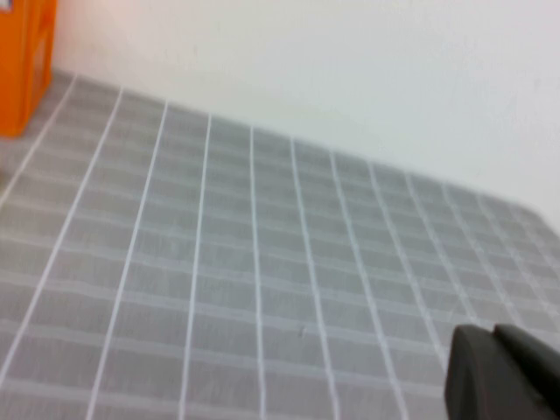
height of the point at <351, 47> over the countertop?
It's 11.5 cm up.
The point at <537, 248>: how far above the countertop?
Its height is 0.0 cm.
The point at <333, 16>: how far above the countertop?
Its height is 13.9 cm.
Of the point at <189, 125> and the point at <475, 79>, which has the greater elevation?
The point at <475, 79> is higher.
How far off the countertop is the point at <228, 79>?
Its height is 3.9 cm.
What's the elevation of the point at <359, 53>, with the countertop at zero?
It's 11.1 cm up.
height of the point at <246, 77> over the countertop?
Its height is 4.8 cm.
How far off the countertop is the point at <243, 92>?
Its height is 3.0 cm.
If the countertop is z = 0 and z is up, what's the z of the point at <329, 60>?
Its height is 9.4 cm.
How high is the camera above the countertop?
The camera is at 27.0 cm.
